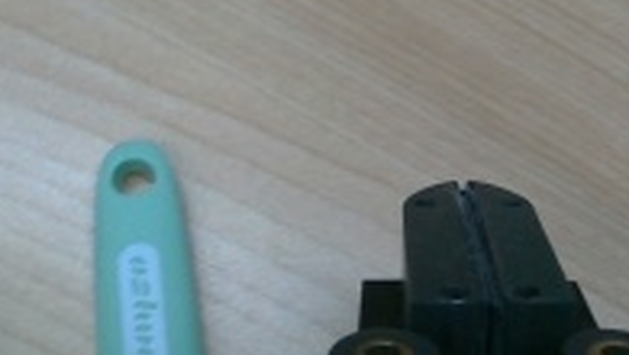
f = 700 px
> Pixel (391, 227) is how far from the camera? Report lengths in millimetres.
Approx. 145 mm.
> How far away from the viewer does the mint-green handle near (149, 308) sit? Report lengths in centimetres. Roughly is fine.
Approx. 13 cm.
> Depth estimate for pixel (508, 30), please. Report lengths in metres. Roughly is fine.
Approx. 0.17 m.
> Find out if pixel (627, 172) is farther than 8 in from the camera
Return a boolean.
False
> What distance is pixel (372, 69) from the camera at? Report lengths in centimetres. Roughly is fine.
Approx. 16 cm.
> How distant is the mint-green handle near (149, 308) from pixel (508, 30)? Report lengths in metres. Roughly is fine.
Approx. 0.10 m.
